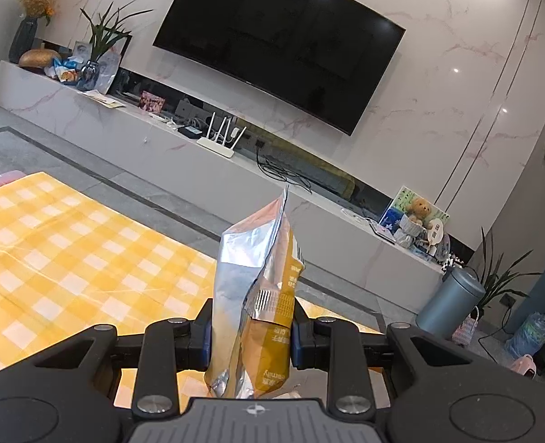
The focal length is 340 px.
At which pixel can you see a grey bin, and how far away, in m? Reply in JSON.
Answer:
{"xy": [452, 299], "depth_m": 1.666}

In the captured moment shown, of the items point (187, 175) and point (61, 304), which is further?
point (187, 175)

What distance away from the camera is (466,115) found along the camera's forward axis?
1.753 meters

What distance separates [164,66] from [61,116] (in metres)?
0.683

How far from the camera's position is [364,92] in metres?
1.671

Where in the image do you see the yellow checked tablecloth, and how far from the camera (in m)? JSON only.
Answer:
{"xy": [27, 263], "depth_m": 0.359}

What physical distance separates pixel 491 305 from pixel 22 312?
9.204ft

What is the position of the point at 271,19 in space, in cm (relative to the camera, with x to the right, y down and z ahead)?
(0.6, -107.0, 157.0)

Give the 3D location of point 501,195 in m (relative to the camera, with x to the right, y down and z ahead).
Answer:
(1.538, -0.179, 1.896)

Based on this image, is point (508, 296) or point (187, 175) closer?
point (187, 175)

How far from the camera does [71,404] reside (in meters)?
0.053

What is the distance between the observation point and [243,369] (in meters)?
0.112

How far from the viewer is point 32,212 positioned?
446mm

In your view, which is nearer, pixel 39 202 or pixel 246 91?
pixel 39 202

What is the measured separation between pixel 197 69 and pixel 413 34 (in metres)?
1.271

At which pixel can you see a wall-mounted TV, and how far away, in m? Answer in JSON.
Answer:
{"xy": [276, 36], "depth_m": 1.601}

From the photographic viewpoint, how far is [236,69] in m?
1.677

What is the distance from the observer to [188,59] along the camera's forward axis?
5.758 feet

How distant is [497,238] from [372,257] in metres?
1.056

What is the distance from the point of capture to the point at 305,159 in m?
1.943

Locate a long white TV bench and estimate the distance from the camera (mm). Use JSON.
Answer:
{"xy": [172, 159], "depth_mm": 1705}
